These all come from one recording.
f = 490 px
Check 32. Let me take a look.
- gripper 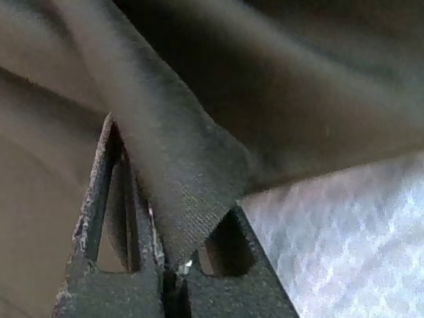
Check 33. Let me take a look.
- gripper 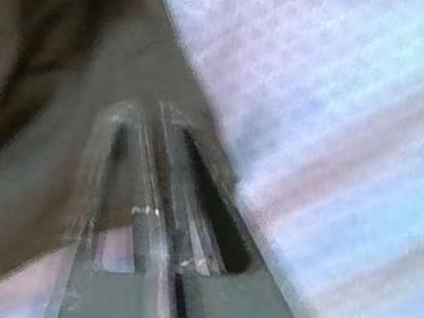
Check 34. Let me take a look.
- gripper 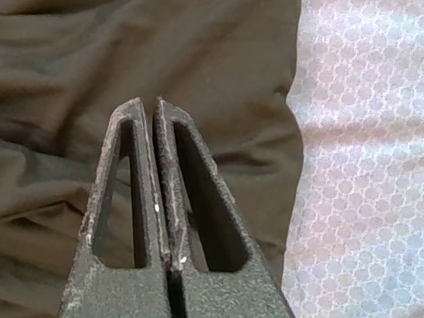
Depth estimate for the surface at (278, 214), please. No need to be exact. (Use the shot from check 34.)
250 millimeters.
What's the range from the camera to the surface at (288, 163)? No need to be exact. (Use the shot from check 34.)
250 millimeters.
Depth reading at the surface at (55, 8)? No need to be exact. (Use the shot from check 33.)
165 millimeters.
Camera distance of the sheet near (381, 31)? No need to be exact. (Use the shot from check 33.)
198 millimeters.
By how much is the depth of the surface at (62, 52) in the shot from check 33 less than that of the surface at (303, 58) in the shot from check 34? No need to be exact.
93 millimeters.
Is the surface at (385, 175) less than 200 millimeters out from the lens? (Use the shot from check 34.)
No.
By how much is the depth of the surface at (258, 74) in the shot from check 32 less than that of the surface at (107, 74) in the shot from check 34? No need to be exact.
89 millimeters.
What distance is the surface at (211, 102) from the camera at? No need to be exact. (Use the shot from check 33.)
191 millimeters.
